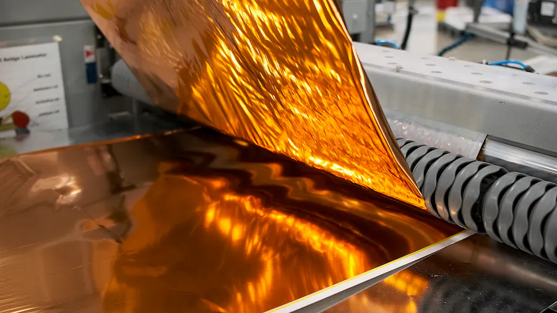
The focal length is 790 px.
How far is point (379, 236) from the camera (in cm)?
150.3
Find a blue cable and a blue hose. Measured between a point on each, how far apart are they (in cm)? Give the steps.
Blue cable: at (513, 62), depth ≈ 178.1 cm
Blue hose: at (454, 44), depth ≈ 262.6 cm
Gap in the image plane ≈ 17.0 cm
Depth gap = 262.6 - 178.1 = 84.5 cm
Total distance = √(gap in the image plane² + depth gap²) = √(17.0² + 84.5²) = 86.2 cm
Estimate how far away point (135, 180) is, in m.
1.725
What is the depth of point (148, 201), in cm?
164.0
